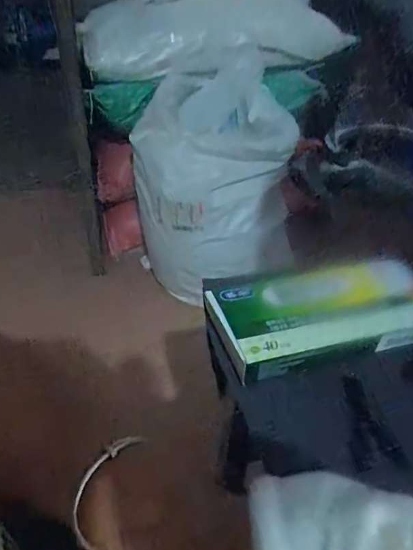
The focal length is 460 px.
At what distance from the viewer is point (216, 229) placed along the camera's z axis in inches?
41.16

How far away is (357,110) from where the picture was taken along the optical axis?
1.355m

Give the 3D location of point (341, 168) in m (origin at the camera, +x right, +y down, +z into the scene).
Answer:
(0.430, -0.340, 1.506)

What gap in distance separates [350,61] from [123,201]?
0.697 meters

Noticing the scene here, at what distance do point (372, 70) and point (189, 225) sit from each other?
0.694 meters

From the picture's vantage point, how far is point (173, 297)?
120.0 cm

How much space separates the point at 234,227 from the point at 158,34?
50.0 cm

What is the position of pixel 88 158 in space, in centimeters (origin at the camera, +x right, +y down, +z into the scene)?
(-31.3, -30.7, 121.5)

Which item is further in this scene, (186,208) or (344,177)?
(344,177)

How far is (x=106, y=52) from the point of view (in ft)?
3.443

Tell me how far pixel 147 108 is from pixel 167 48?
0.164 meters

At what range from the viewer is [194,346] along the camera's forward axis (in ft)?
3.615

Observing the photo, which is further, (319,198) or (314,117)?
(319,198)

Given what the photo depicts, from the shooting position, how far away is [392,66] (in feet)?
4.230

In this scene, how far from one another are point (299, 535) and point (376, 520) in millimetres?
25

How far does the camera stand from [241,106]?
43.63 inches

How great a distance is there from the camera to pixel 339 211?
1633 millimetres

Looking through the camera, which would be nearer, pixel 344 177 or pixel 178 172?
pixel 178 172

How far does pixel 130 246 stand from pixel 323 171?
0.666 m

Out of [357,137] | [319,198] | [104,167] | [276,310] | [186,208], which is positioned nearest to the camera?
[276,310]

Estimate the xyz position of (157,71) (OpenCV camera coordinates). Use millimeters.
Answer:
(-117, -484, 1109)

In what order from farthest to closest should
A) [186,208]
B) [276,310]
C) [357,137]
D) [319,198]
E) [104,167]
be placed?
1. [319,198]
2. [357,137]
3. [104,167]
4. [186,208]
5. [276,310]

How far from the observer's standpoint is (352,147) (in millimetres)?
1457
